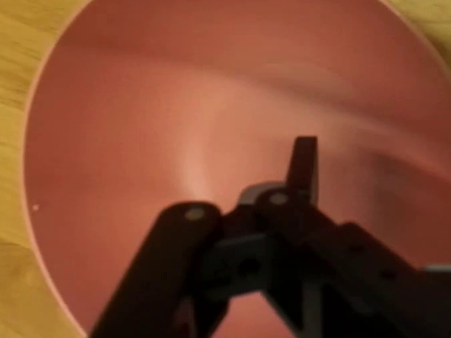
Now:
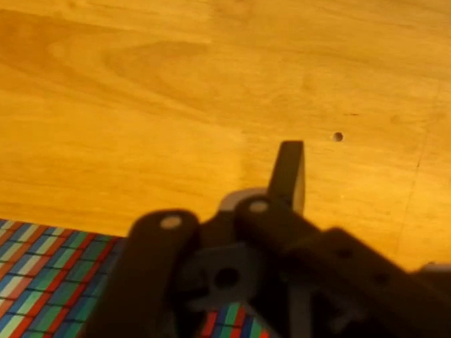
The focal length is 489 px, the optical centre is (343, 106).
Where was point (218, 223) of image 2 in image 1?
on the gripper
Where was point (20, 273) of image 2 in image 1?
out of view
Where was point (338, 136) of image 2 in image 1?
out of view
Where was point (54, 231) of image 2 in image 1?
out of view
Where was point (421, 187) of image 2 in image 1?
out of view
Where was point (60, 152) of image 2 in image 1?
out of view
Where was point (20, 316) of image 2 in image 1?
out of view
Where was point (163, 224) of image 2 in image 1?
on the gripper
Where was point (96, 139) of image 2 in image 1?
out of view
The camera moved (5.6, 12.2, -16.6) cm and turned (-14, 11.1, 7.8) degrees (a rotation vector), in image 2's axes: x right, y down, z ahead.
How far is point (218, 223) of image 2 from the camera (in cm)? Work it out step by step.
In image 1: it moves with the camera, so can't triangulate
Depth by eye ≈ 11.6 cm
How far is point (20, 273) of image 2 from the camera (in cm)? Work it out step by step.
In image 1: out of view, so can't triangulate
Depth by eye ≈ 72.3 cm
